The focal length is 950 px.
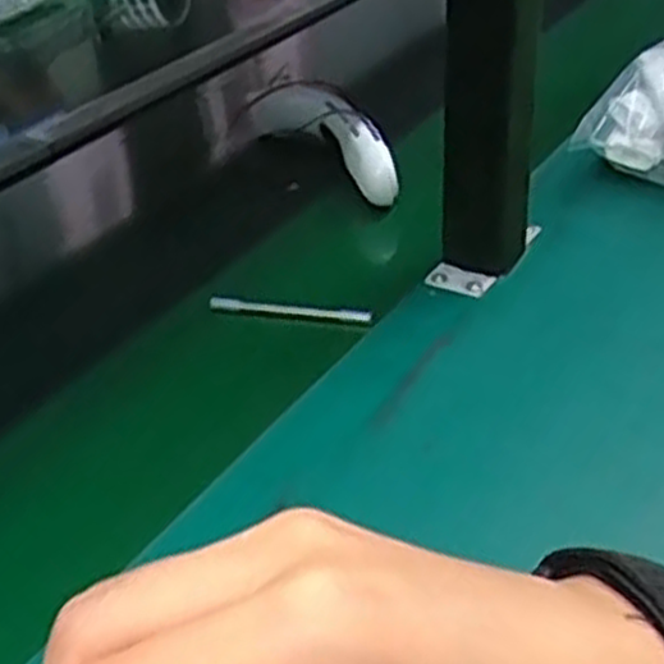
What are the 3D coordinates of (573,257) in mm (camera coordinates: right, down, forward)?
(160, -49, 639)

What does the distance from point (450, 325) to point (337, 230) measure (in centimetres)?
22.3

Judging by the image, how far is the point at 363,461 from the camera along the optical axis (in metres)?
0.493

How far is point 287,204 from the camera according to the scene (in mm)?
805

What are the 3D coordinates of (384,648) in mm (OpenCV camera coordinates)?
(9, 52, 158)

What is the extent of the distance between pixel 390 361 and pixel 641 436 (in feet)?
0.454

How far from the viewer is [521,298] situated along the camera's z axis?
23.97 inches

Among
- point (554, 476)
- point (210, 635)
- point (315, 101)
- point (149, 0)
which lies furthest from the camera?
point (149, 0)

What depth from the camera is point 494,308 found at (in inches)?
23.67

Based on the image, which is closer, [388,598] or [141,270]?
[388,598]

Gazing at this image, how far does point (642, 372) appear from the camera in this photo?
53.7 centimetres

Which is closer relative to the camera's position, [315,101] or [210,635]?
[210,635]

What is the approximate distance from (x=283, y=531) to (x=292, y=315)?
44.5 centimetres

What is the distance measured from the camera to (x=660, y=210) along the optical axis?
27.54 inches

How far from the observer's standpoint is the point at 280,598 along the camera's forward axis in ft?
0.517

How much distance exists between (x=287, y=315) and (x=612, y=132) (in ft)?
0.949

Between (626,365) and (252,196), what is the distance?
393 mm

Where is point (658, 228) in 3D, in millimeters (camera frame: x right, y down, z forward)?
(227, -72, 672)

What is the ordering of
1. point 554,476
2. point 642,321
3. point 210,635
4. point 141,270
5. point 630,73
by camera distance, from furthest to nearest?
1. point 141,270
2. point 630,73
3. point 642,321
4. point 554,476
5. point 210,635

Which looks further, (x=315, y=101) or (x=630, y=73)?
(x=315, y=101)

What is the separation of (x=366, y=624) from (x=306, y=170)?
2.172 ft

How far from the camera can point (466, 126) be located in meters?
0.581

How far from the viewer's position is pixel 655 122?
0.707 metres
